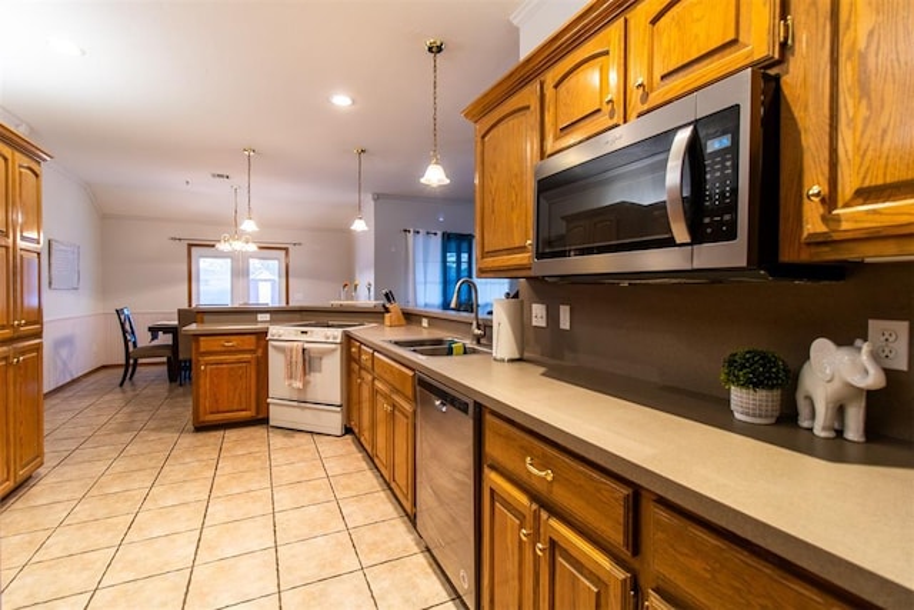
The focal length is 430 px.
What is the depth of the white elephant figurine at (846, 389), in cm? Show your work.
Endpoints: (857, 339), (857, 442)
Actual span ≈ 22.4 cm
Apparent span = 442 - 339 = 103 px
Distance from the camera = focal length * actual span / apparent span = 430 * 22.4 / 103 = 93.5 cm
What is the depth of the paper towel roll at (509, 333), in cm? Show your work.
Endpoints: (507, 298), (507, 361)
Actual span ≈ 29.6 cm
Apparent span = 361 - 298 = 63 px
Distance from the camera = focal length * actual span / apparent span = 430 * 29.6 / 63 = 202.0 cm
